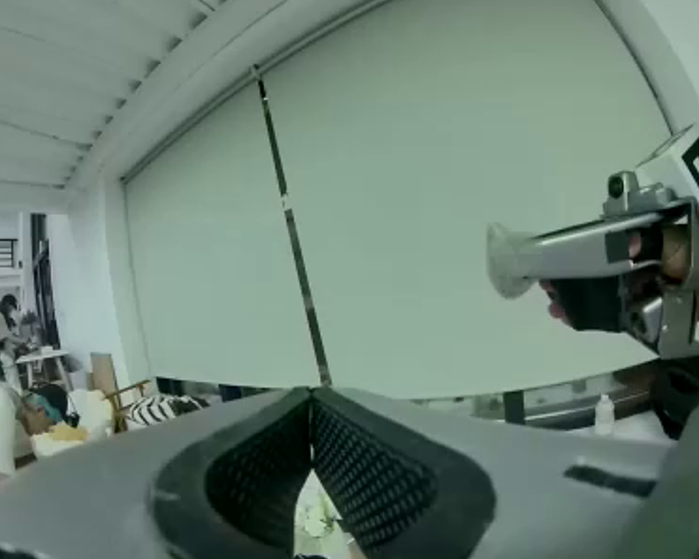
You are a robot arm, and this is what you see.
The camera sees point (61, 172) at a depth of 193.4 cm.
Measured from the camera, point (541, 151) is 97.2 cm away.
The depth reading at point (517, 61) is 94.0 cm.
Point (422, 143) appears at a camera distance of 114.0 cm.
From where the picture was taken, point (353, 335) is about 135.0 cm away.
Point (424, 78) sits 109.2 cm from the camera.
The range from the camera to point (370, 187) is 124.8 cm.
